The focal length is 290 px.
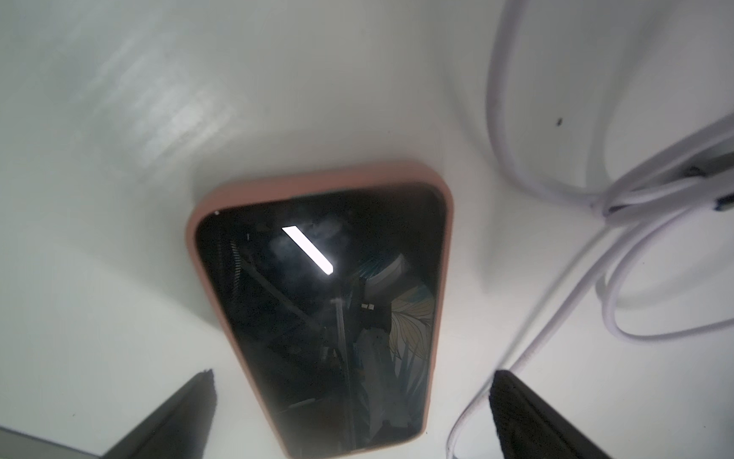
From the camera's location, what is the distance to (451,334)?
0.13m

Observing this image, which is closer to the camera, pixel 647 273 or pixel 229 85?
pixel 229 85

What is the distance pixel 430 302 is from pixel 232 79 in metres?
0.09

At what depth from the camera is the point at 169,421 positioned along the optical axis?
0.229 feet

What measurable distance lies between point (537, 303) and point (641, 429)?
0.21 meters

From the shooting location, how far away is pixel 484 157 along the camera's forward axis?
0.09 meters

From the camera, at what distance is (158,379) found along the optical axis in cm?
11.0

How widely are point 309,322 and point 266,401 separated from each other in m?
0.04

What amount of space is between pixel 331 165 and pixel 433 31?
40mm

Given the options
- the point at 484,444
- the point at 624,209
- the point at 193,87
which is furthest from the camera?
the point at 484,444

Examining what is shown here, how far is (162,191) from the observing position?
73 mm

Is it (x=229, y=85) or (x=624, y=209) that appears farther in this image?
(x=624, y=209)

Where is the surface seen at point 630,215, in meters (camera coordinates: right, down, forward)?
(0.096, -0.005, 0.109)

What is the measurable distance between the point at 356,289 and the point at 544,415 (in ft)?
0.19

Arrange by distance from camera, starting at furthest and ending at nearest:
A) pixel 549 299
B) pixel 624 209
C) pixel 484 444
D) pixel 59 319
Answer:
pixel 484 444, pixel 549 299, pixel 624 209, pixel 59 319

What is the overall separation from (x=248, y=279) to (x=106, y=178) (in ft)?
0.14

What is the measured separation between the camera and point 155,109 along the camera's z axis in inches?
2.51

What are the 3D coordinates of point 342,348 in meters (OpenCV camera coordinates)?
(-0.009, 0.041, 0.106)

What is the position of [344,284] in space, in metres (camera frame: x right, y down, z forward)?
(-0.007, 0.016, 0.090)

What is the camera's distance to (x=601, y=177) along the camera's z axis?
0.332 ft

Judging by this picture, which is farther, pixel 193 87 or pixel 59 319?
pixel 59 319

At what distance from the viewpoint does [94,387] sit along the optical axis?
0.11m

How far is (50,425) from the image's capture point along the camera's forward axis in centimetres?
11.3
